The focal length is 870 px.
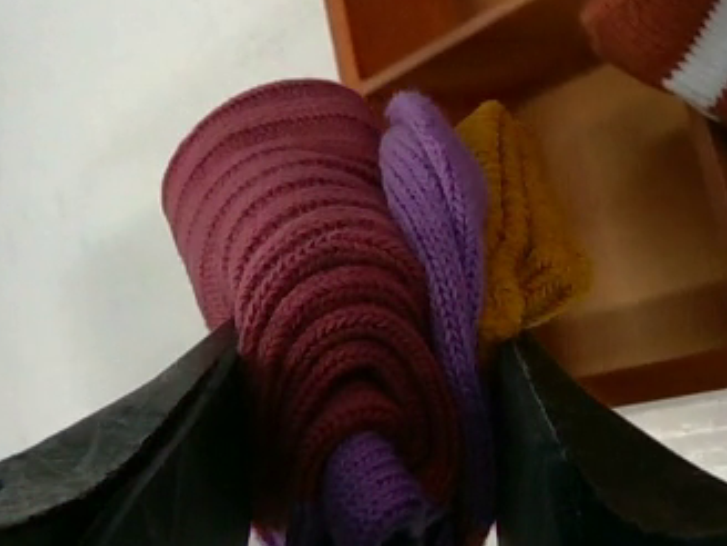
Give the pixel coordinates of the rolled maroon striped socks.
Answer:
(324, 243)

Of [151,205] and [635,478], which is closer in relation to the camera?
[635,478]

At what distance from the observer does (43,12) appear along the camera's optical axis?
1.500 feet

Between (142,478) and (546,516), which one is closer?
(546,516)

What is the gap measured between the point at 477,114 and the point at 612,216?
0.226 ft

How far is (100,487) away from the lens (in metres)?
0.078

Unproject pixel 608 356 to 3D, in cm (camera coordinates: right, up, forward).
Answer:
(6.3, -2.1, 22.3)

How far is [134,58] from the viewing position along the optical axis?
0.392m

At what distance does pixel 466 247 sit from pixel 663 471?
6.0 centimetres

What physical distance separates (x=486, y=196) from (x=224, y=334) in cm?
4.9

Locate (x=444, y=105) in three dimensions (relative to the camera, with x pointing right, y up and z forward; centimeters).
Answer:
(2.2, 4.5, 23.2)

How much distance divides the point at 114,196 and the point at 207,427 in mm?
322

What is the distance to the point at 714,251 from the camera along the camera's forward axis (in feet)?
0.661

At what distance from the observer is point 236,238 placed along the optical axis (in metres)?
0.143

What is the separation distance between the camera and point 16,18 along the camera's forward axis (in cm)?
48.3

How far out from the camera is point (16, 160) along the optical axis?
1.595 ft

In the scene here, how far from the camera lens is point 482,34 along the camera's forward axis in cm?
19.8

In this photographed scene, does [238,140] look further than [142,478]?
Yes
